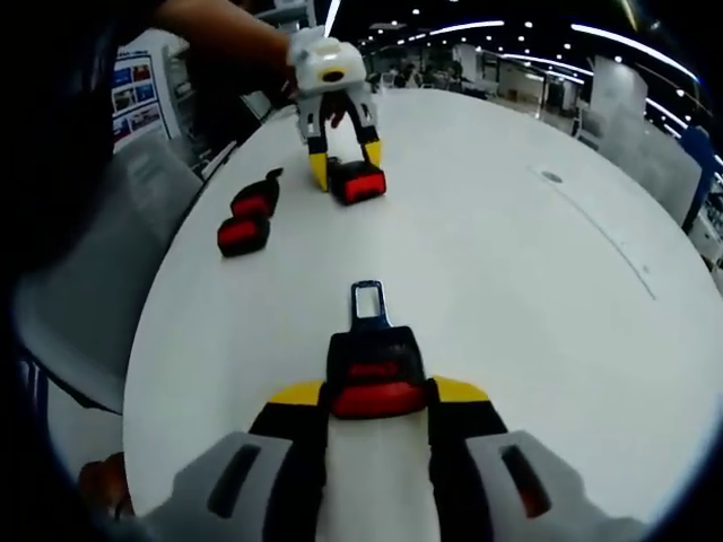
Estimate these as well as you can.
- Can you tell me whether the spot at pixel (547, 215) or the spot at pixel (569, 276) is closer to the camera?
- The spot at pixel (569, 276).
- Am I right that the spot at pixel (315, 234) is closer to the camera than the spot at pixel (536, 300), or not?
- No.
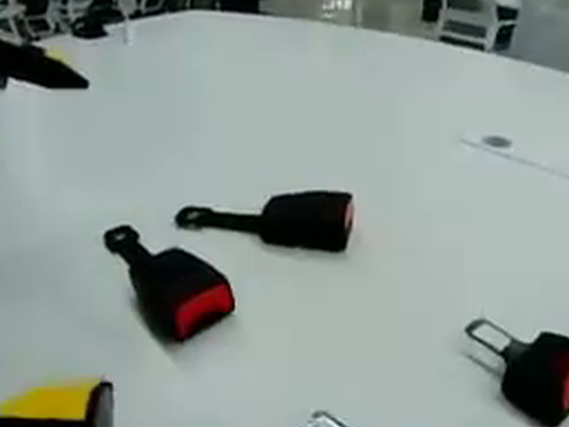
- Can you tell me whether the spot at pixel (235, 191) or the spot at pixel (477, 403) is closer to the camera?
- The spot at pixel (477, 403).
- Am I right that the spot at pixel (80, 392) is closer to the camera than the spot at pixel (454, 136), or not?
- Yes.
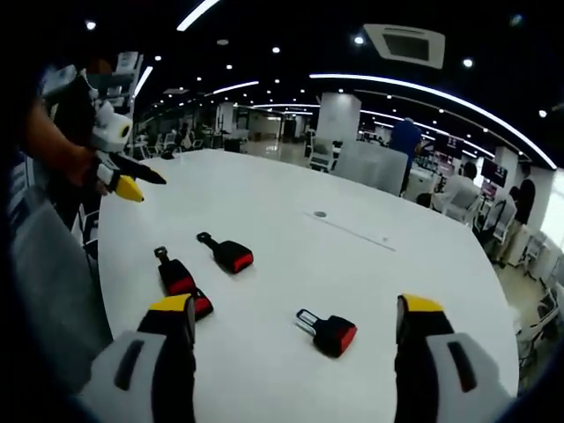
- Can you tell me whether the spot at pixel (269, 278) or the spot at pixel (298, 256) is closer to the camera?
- The spot at pixel (269, 278).
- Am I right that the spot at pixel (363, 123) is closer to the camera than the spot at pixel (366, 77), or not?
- No.
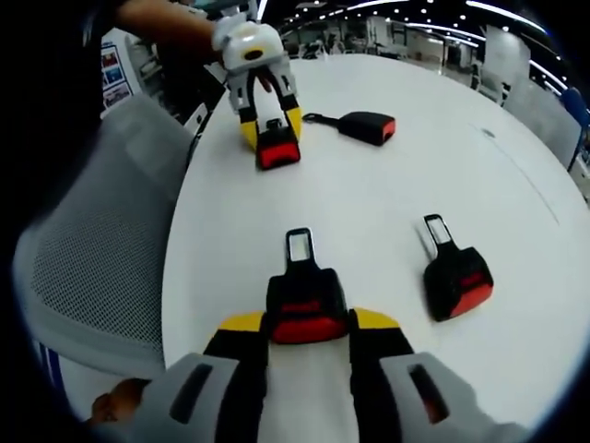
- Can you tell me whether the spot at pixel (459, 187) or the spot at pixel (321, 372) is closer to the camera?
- The spot at pixel (321, 372).
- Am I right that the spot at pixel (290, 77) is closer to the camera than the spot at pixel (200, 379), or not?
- No.
